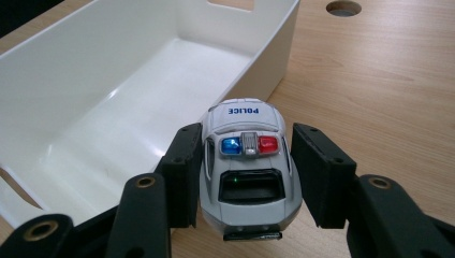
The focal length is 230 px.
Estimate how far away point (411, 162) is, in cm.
19.7
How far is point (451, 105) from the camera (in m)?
0.226
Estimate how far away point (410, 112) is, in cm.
22.7
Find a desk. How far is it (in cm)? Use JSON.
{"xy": [386, 81], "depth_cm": 25.4}
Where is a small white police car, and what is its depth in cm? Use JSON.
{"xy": [246, 161], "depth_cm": 7.8}
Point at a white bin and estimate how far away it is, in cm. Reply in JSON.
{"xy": [123, 81], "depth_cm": 30.3}
